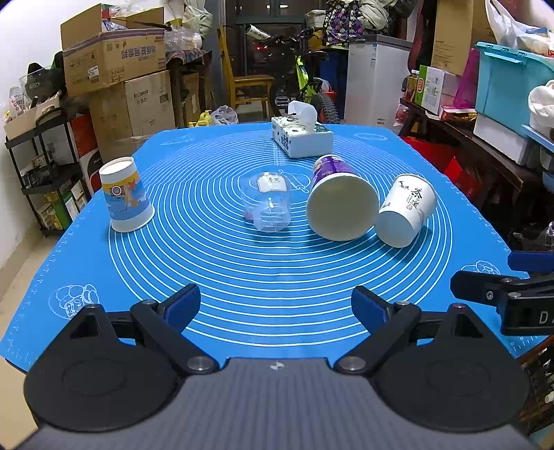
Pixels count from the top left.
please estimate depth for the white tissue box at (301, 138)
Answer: 17.8 inches
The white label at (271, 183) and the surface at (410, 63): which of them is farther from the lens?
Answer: The surface at (410, 63)
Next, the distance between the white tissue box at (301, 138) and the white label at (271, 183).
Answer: 8.0 inches
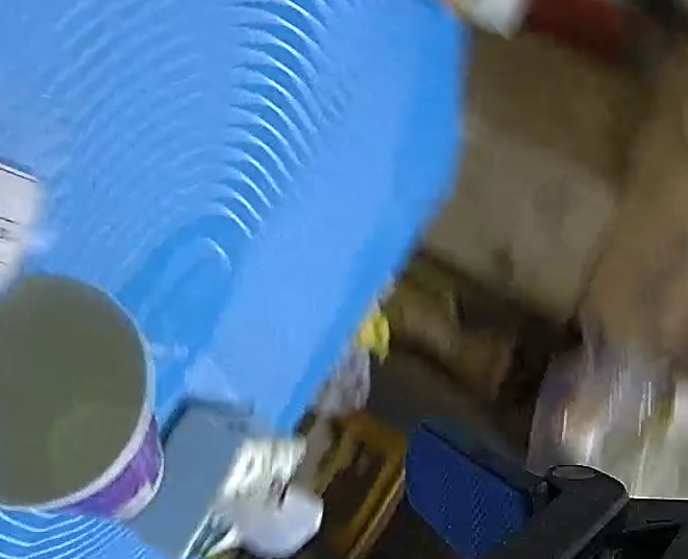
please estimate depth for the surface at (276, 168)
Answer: 17.2 inches
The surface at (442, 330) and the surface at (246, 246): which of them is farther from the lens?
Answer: The surface at (442, 330)
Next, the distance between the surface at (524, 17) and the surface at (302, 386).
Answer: 31.9 inches
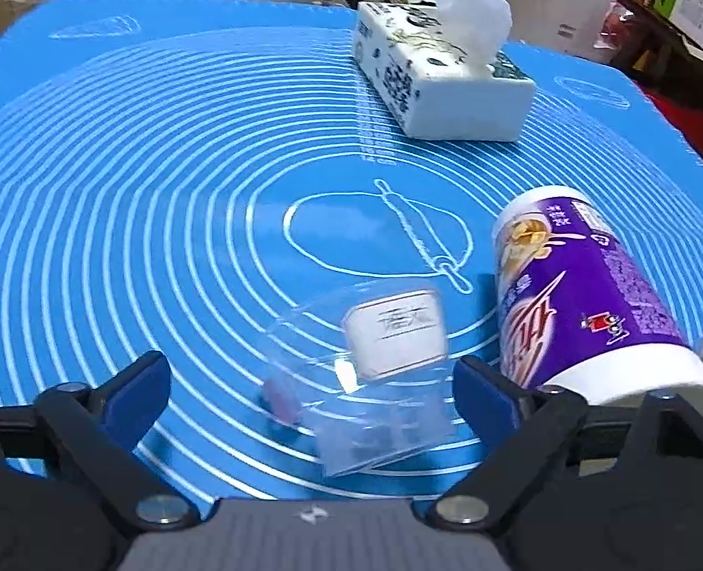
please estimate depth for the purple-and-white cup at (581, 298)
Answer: 6.1 inches
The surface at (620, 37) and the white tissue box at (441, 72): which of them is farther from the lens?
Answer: The surface at (620, 37)
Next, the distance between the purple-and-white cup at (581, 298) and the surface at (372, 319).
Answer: 2.8 inches
